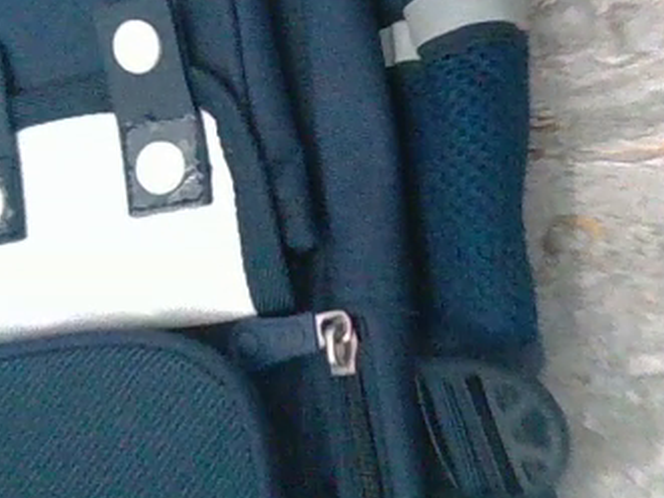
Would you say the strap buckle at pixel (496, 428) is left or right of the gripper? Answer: right
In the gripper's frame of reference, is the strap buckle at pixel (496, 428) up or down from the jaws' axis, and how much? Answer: 0.049 m down
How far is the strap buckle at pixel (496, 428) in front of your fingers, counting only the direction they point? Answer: approximately 0.052 m
